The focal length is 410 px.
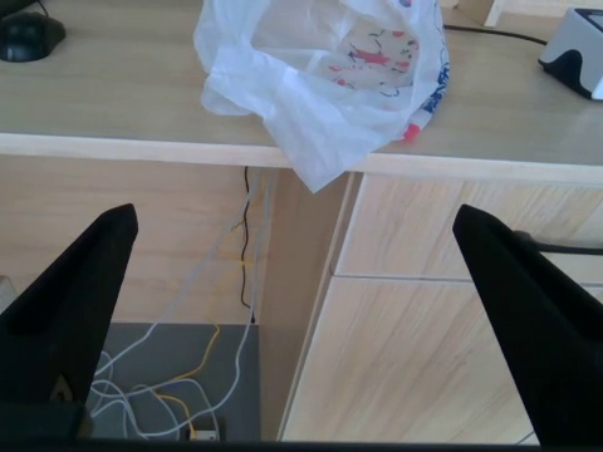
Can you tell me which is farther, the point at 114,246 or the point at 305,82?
the point at 305,82

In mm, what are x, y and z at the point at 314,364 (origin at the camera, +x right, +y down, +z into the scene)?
(17, 174, 513)

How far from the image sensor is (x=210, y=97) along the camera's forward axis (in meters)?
0.268

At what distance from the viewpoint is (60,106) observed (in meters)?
0.312

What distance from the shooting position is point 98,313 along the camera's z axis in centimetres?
9.8

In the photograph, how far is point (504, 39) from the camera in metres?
0.576

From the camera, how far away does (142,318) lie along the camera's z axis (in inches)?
43.65

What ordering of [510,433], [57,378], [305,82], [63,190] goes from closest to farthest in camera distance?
1. [57,378]
2. [305,82]
3. [510,433]
4. [63,190]

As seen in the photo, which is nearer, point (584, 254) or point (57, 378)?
point (57, 378)

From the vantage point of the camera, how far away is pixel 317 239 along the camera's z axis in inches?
17.70

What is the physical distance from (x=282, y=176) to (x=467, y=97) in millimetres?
371

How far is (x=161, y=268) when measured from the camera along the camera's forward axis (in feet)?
3.215

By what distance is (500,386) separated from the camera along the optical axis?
59.2cm

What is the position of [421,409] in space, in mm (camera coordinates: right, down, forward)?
(180, 277, 625)

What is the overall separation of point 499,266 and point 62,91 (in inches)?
13.99

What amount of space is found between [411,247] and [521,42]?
0.378 meters

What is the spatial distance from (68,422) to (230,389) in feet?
3.433

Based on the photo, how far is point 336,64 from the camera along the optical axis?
0.412 meters

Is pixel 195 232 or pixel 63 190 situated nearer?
pixel 63 190

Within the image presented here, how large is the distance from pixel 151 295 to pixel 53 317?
1.036 meters

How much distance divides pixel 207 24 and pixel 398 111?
148mm

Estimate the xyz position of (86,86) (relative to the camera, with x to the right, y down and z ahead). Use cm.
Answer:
(-18.6, -12.1, 34.2)

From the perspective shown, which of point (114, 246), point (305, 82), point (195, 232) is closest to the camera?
point (114, 246)
